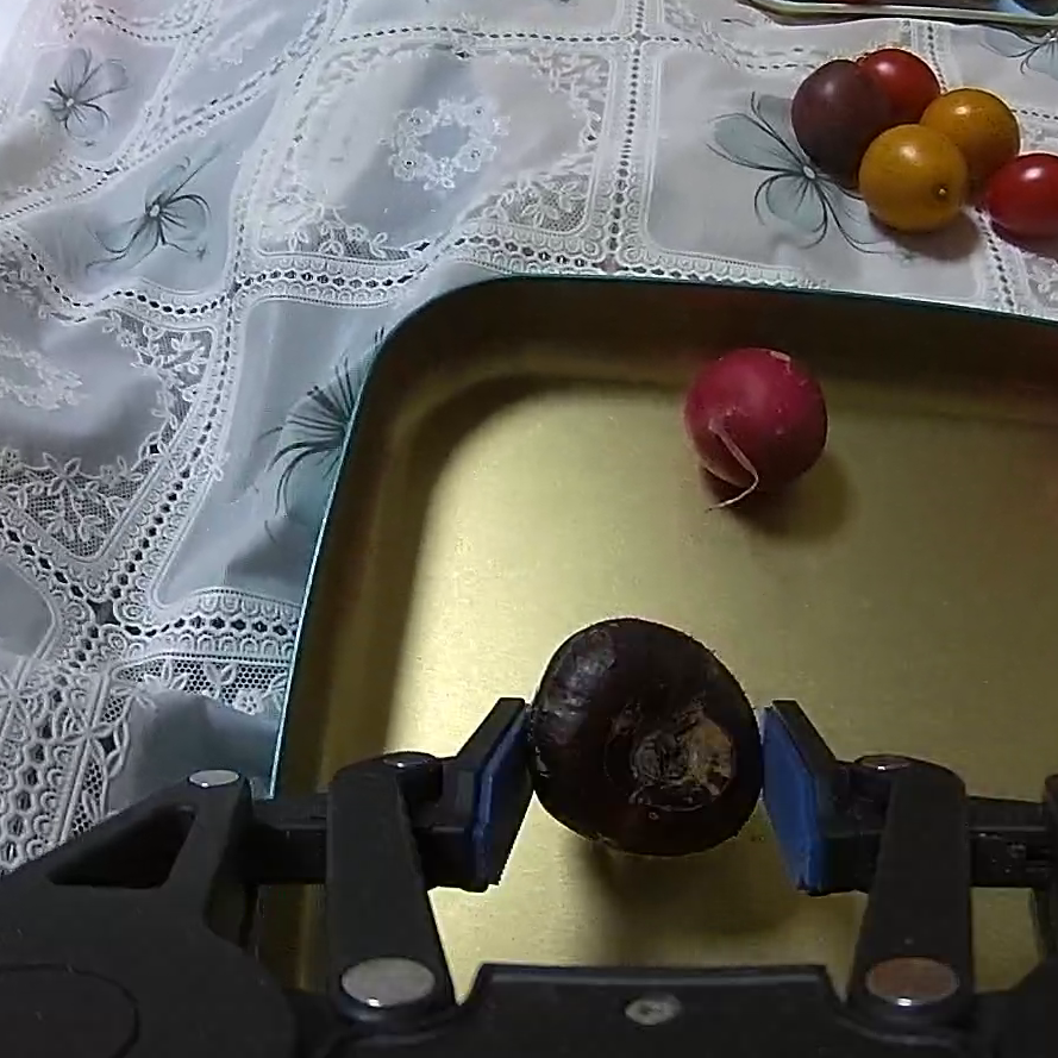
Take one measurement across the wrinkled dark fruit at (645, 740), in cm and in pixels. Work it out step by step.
Real size ≈ 3.9 cm
Opposite edges: (645, 620), (645, 853)
Size in the image = 853 - 620 = 233 px
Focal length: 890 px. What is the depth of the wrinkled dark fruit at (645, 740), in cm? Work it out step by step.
Distance = focal length * real size / size in the image = 890 * 3.9 / 233 = 14.9 cm
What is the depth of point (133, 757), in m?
0.147
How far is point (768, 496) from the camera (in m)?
0.236
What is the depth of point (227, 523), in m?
0.216
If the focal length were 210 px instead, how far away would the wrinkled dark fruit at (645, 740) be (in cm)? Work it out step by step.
Distance = focal length * real size / size in the image = 210 * 3.9 / 233 = 3.5 cm
